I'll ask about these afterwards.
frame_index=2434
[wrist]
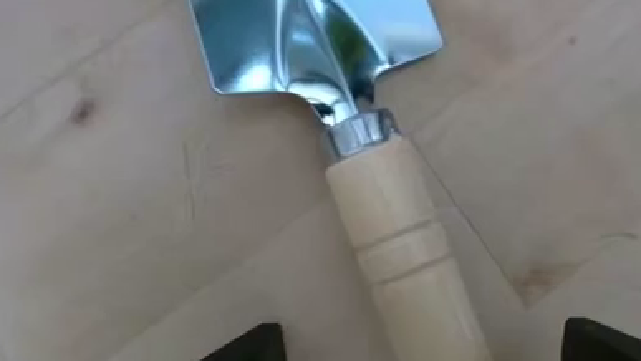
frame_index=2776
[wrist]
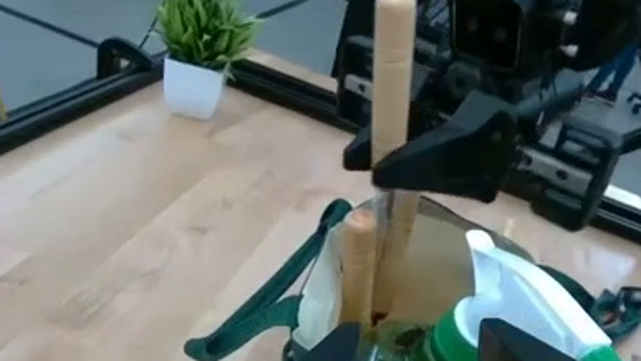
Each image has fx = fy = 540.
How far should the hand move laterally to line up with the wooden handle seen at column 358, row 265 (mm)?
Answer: left: 15 millimeters
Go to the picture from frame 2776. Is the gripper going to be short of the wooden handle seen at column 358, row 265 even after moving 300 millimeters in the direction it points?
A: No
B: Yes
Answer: A
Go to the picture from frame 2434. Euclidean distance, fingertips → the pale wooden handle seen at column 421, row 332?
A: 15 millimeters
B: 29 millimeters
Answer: A
